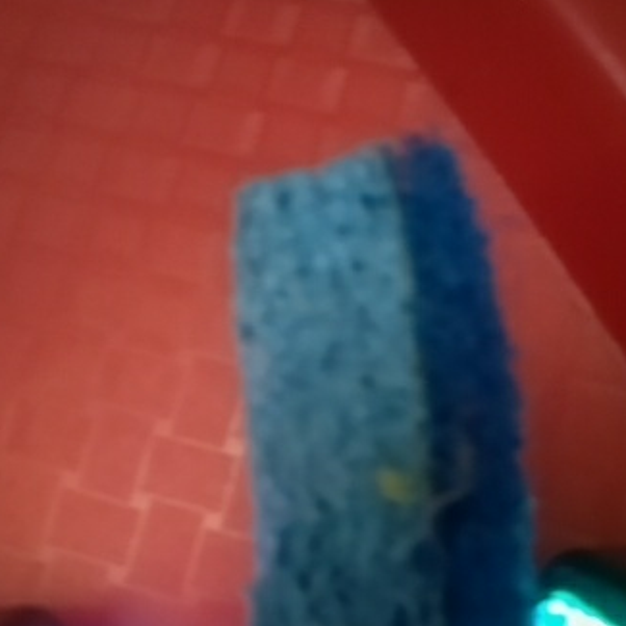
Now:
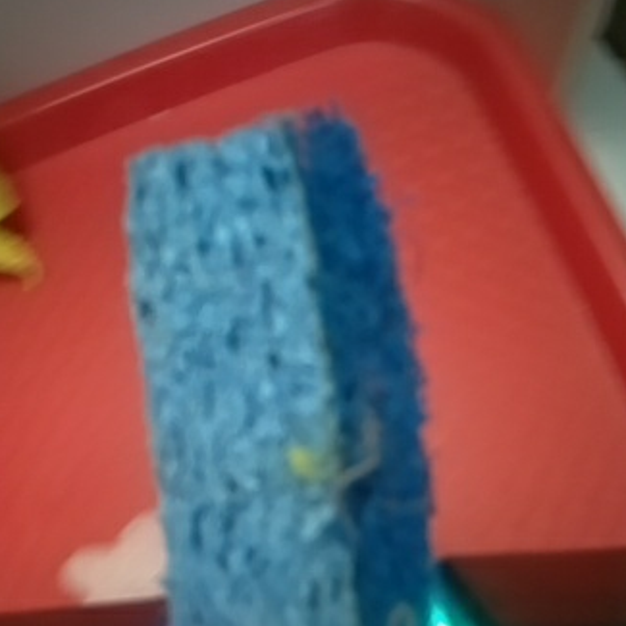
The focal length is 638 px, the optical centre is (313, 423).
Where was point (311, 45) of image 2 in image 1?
out of view
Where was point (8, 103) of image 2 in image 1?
out of view
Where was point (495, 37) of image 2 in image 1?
out of view
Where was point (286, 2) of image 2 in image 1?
out of view
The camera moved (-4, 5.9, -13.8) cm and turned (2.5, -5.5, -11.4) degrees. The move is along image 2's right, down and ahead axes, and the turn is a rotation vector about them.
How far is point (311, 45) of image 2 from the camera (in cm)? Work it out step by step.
Same point in image 1: out of view, so can't triangulate
Estimated depth ≈ 22.8 cm
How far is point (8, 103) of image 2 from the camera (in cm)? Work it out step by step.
Same point in image 1: out of view, so can't triangulate
Estimated depth ≈ 22.7 cm
